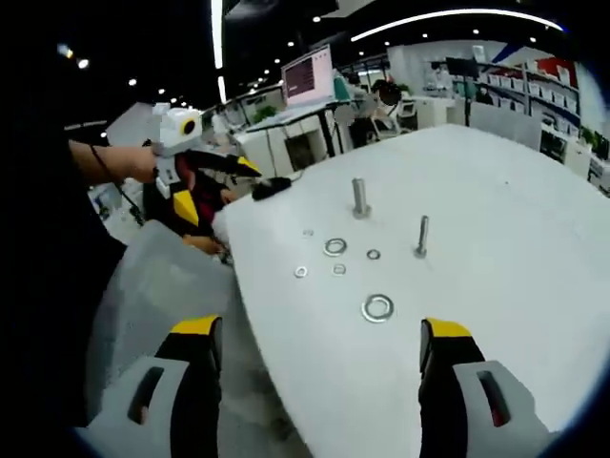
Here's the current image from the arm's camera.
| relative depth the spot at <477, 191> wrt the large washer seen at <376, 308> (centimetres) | 9.9 |
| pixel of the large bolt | <358, 198> |
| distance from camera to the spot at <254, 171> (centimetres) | 34.9 |
